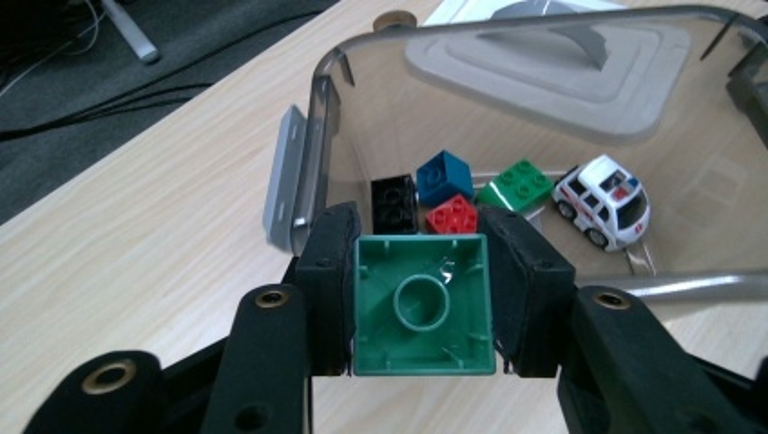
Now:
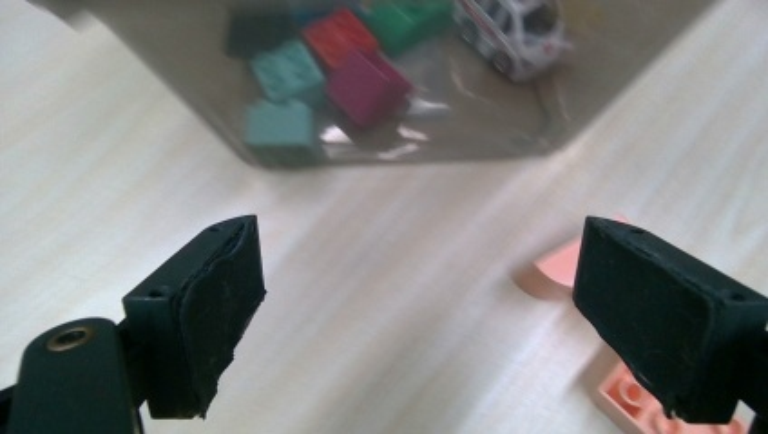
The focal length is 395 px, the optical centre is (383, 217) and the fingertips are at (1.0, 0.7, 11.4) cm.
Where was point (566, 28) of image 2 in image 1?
[652, 209]
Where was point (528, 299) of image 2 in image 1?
out of view
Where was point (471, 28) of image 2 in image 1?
[570, 208]
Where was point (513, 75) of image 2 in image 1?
[607, 248]
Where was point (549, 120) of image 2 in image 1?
[637, 275]
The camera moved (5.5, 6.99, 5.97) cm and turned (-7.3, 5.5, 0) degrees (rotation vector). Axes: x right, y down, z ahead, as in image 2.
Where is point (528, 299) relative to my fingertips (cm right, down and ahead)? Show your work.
Same point in image 1: out of view, so can't triangulate
Depth: about 19.2 cm
Right of the camera = (x - centre x) * depth / focal length = (528 - 383) * 19.2 / 395 = 7.0 cm
Down from the camera = (y - centre y) * depth / focal length = (299 - 217) * 19.2 / 395 = 4.0 cm
Offset = (right, down, depth) - fingertips = (7.0, 4.0, 19.2) - (1.0, 0.7, 11.4) = (6.0, 3.3, 7.8) cm
If I closed now, would that point be between the fingertips? no
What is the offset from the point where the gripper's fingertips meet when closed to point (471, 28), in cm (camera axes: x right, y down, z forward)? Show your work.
Same point in image 1: (570, 208)
Lens distortion: small
With the camera's turn undone = (570, 208) rotated by (7.3, -5.5, 0) degrees = (527, 159)
Parallax in y = 159 - 28 = 131 px
Pixels from centre = 159 - 217 = -58 px
Depth = (focal length * move down - pixels from centre * move ahead) / parallax = (395 * 6.99 - (-58) * 5.97) / 131 = (2761.05 - (-346.26)) / 131 = 3107.31 / 131 = 23.7 cm
Right of the camera: about 5.3 cm
Down from the camera: about -11.5 cm
Offset = (right, down, depth) - fingertips = (5.3, -11.5, 23.7) - (1.0, 0.7, 11.4) = (4.3, -12.2, 12.3) cm
If I closed now, would that point be between the fingertips? no
